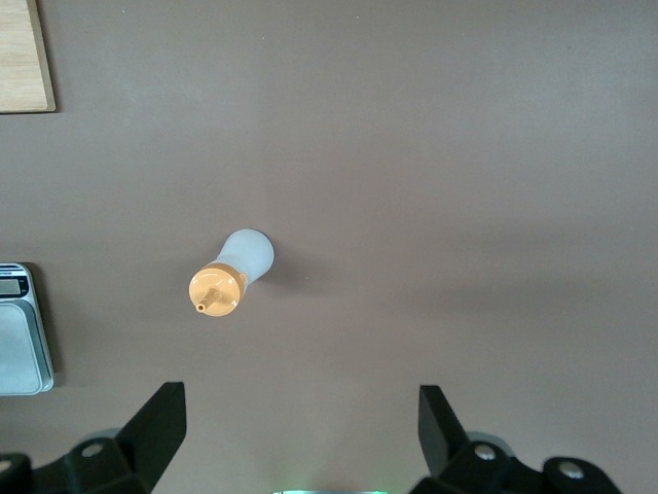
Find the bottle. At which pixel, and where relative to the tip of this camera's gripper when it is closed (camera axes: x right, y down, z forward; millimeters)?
[231, 272], offset (-91, -36, 243)

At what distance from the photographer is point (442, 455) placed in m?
0.118

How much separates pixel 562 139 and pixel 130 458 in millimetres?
570

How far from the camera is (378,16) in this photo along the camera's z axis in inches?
18.92

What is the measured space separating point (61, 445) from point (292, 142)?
62.2cm

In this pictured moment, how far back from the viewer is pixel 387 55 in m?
0.491

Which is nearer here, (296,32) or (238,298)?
(238,298)

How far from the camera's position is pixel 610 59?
485mm

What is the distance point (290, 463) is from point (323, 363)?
0.632 ft

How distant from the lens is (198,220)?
1.803 ft

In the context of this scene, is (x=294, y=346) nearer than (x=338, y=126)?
No

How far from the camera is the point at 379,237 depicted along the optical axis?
54.8 centimetres

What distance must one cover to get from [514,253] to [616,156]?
176 mm

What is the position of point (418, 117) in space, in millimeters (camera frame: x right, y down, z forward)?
(112, -167, 508)

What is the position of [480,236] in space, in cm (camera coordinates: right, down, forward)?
(20.4, -1.7, 54.4)

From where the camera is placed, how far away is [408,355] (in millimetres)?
592

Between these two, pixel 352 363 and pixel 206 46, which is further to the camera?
pixel 352 363

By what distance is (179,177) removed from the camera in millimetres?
535
